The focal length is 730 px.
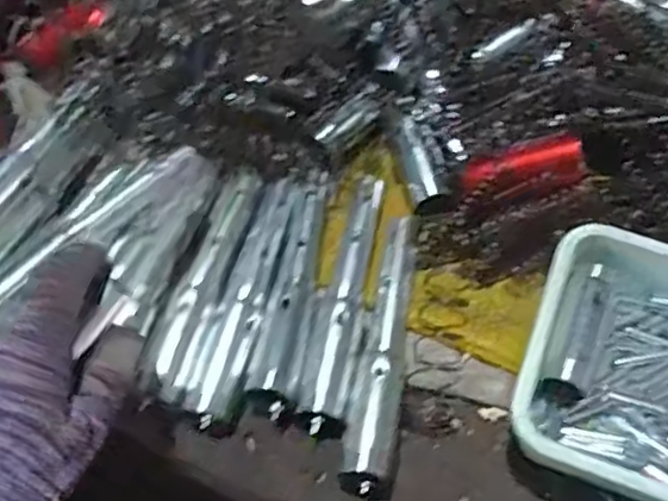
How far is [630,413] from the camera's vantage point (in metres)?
0.35

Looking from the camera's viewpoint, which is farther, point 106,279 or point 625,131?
point 625,131

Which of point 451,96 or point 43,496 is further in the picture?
point 451,96

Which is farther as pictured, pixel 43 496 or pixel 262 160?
pixel 262 160

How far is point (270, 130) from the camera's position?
0.45 metres

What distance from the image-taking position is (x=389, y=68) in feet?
1.39

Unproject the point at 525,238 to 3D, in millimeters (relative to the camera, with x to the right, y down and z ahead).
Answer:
(103, -6, 390)

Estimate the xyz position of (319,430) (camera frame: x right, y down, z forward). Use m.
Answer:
(-0.006, 0.086, 0.350)

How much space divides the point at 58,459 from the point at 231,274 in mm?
138

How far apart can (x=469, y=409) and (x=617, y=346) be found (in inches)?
3.32

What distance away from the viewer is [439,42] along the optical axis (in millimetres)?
430

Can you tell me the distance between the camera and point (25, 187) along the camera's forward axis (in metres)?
0.40

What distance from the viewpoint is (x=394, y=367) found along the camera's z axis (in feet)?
1.19

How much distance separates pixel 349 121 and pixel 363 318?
12.6cm

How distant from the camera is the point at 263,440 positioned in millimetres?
362

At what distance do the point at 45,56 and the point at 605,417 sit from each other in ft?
1.24

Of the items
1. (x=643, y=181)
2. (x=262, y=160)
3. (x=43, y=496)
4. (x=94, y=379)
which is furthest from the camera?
(x=262, y=160)

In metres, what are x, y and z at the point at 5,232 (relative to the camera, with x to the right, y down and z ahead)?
(-0.171, -0.009, 0.394)

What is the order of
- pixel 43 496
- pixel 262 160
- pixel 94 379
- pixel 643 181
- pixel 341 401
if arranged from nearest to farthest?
pixel 43 496 → pixel 94 379 → pixel 341 401 → pixel 643 181 → pixel 262 160

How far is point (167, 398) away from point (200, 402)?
1.6cm

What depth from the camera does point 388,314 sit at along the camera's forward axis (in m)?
0.37

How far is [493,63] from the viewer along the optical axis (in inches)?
16.83
